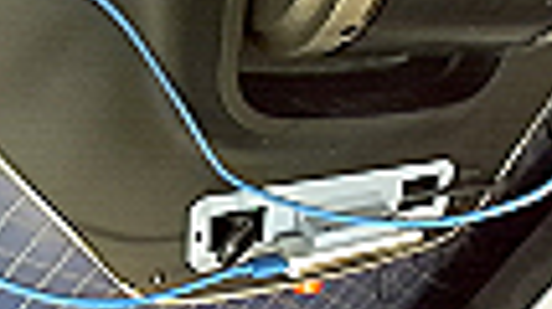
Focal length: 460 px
farther one between pixel (374, 95) and pixel (177, 59):
pixel (374, 95)
pixel (260, 121) camera depth (meters):
0.255
closer to camera (pixel (147, 54) vs pixel (2, 213)):
pixel (147, 54)
